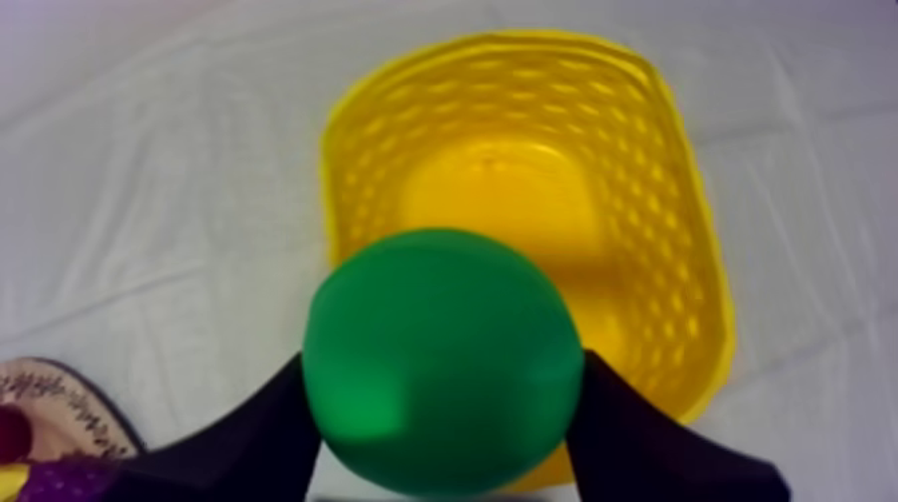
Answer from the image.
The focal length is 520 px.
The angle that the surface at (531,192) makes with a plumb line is 88°.
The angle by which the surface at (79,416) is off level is 8°.
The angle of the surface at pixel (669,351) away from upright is 8°.
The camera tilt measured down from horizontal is 76°.
